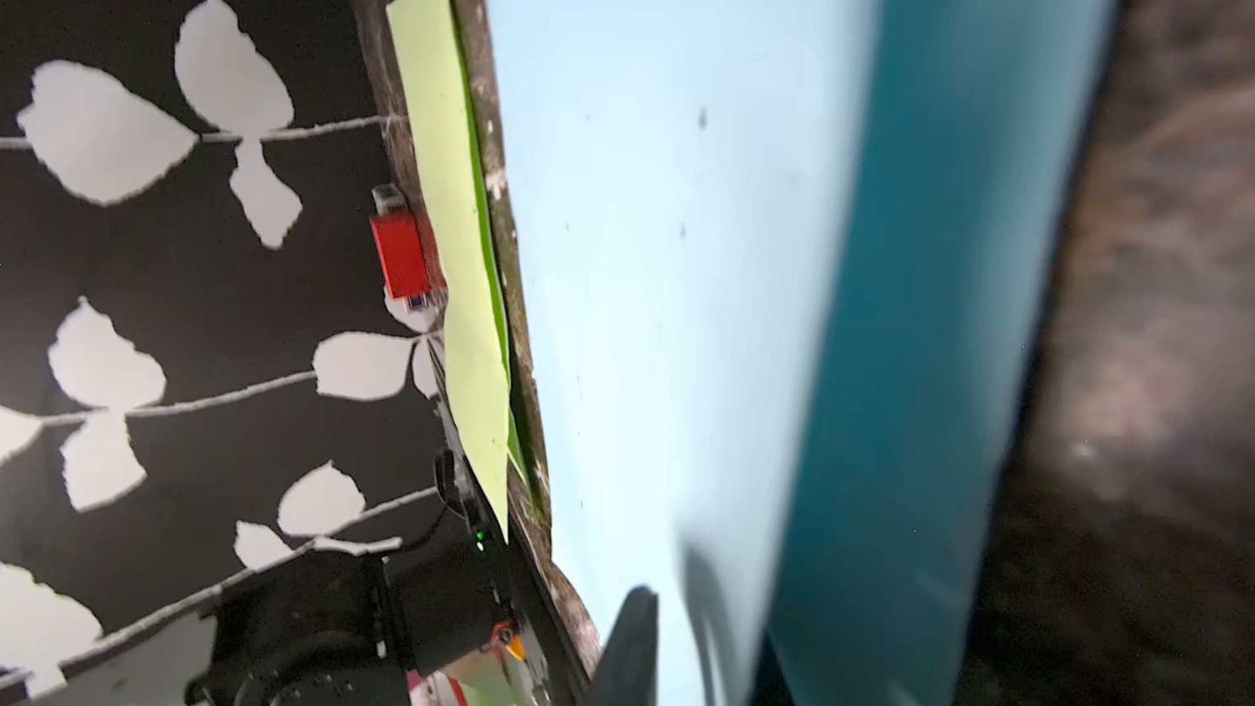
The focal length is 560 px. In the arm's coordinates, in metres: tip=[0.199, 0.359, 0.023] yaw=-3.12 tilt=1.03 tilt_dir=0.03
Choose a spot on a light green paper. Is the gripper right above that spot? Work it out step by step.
Light green paper: at (482, 423)
Going straight down, the gripper lands at: (735, 572)
Error right in the picture ≈ -0.178 m
Error up in the picture ≈ -0.091 m (measured in the arm's xy plane; from this camera angle, the point appears above the landing spot)
Picture right, in the arm's axes = (cos(yaw), sin(yaw)) = (cos(-3.12), sin(-3.12)) = (-1.000, -0.022)
Picture up, in the arm's axes = (-sin(yaw), cos(yaw)) = (0.022, -1.000)
Move = error right · picture right + error up · picture up = -0.178 · (-1.000, -0.022) + (-0.091) · (0.022, -1.000) = (0.176, 0.095) m
New position = tip + move = (0.199, 0.359) + (0.176, 0.095) = (0.375, 0.454) m
Length of the move = √(0.176² + 0.095²) = 0.200 m
Lined up (within 0.02 m)? 0.200 ≥ 0.02, so no
